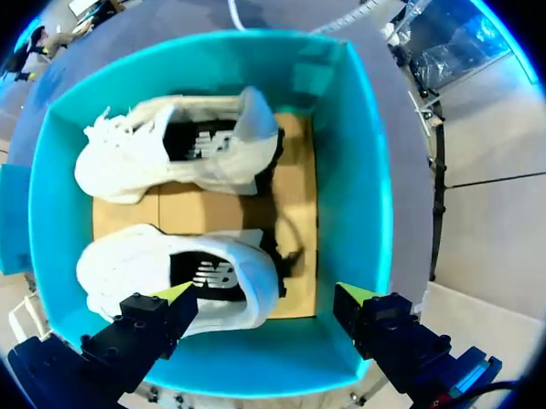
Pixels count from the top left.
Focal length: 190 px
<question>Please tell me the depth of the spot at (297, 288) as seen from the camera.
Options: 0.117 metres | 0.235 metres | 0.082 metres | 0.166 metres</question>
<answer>0.235 metres</answer>
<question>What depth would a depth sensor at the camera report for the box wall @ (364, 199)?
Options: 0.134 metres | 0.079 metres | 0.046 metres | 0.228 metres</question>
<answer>0.134 metres</answer>
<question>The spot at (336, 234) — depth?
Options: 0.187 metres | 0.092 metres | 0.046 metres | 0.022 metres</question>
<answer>0.187 metres</answer>
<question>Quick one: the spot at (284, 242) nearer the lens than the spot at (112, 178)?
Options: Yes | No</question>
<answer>No</answer>
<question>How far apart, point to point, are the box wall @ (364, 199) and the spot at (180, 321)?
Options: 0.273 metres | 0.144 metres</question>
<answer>0.144 metres</answer>
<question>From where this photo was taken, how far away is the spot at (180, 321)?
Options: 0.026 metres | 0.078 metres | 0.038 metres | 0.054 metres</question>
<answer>0.078 metres</answer>
